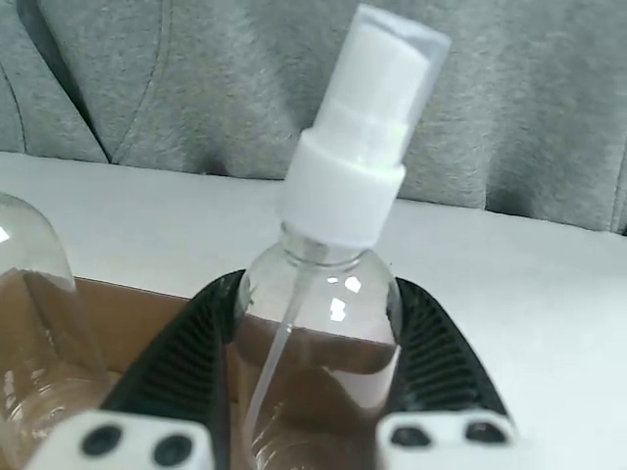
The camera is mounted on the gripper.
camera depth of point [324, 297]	0.101 meters
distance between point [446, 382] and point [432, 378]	0.003 meters
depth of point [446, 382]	0.087 meters
